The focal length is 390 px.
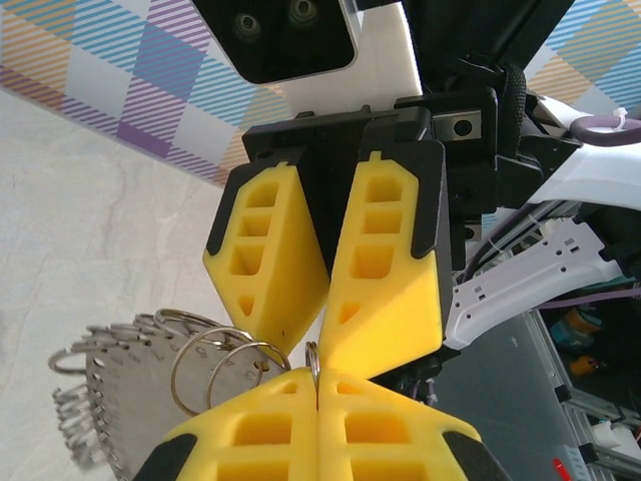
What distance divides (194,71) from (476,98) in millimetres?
562

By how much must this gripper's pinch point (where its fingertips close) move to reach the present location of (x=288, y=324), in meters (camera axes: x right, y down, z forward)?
(-0.008, -0.011, 0.024)

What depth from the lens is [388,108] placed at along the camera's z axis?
0.467 ft

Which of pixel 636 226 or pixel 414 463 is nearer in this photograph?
pixel 414 463

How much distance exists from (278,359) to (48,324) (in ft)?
1.291

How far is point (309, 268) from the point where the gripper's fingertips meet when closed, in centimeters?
4.9

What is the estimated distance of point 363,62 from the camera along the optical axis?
130 mm

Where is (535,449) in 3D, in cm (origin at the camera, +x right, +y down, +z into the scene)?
(37.4, 35.2, 65.9)

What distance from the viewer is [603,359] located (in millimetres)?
2505

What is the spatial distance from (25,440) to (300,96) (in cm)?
37.5

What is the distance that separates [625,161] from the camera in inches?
10.36

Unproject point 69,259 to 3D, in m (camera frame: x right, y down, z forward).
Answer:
(-0.282, 0.020, 0.448)

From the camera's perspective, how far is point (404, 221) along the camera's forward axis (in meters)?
0.101

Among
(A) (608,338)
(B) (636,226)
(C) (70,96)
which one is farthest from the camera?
(A) (608,338)

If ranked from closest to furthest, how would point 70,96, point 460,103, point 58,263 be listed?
1. point 460,103
2. point 58,263
3. point 70,96

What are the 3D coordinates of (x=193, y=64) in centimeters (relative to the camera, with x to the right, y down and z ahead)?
(-18.2, -26.7, 58.9)

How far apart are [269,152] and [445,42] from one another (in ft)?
0.322

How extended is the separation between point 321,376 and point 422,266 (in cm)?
3.5

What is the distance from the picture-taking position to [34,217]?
0.457m

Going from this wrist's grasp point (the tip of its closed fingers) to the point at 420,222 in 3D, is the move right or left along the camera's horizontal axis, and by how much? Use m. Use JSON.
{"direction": "right", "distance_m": 0.026}

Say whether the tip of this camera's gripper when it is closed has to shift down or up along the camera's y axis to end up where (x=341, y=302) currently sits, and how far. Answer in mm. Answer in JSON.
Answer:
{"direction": "up", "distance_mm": 21}

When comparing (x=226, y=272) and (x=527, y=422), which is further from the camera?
(x=527, y=422)

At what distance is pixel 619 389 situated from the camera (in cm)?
244.0

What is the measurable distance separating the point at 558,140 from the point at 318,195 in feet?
0.560

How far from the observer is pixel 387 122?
124 millimetres

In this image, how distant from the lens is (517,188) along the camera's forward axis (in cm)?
22.1
